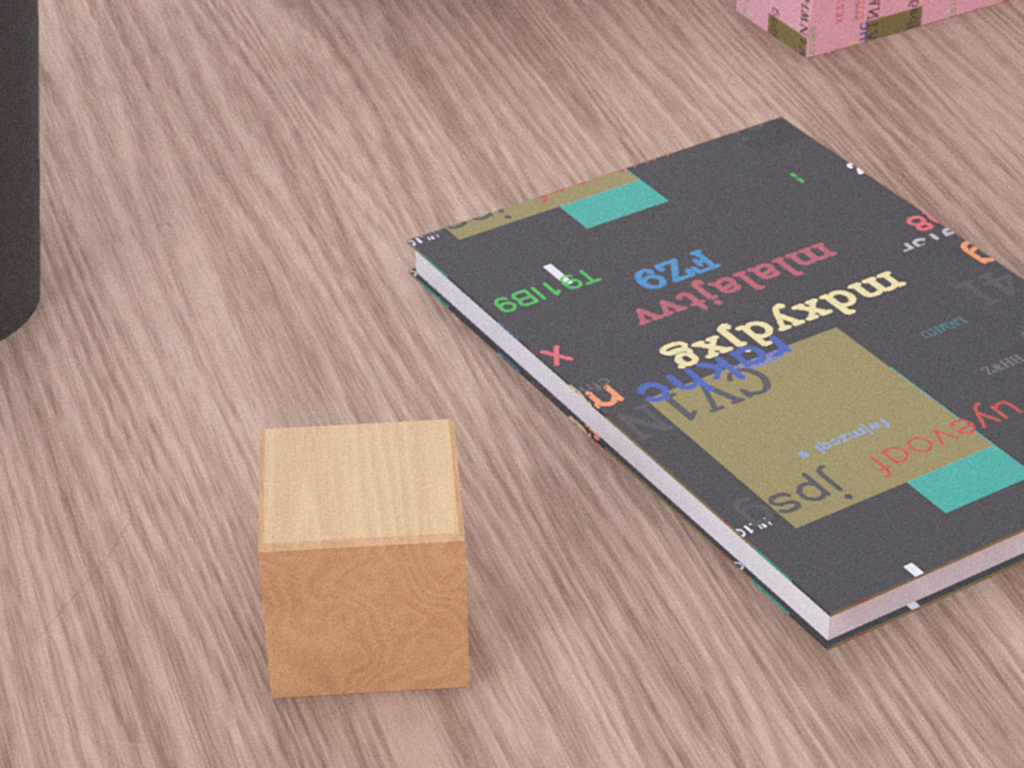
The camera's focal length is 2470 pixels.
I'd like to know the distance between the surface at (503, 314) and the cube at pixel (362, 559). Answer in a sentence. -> The distance is about 0.145 meters.
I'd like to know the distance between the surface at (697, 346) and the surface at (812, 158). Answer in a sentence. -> The distance is about 0.106 meters.
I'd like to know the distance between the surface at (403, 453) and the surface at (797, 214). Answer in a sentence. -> The distance is about 0.192 meters.
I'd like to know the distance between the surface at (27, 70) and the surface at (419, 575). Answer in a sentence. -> The distance is about 0.192 meters.
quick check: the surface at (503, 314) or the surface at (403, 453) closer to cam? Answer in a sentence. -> It looks like the surface at (403, 453) is nearer.
